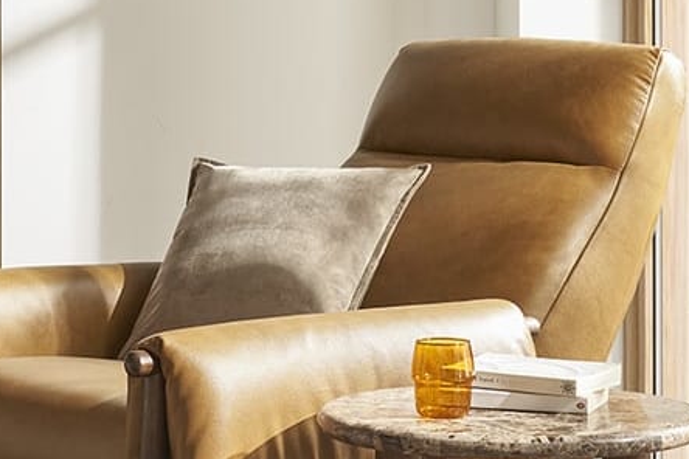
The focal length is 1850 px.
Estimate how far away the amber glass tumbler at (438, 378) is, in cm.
217.2
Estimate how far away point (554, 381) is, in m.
2.217
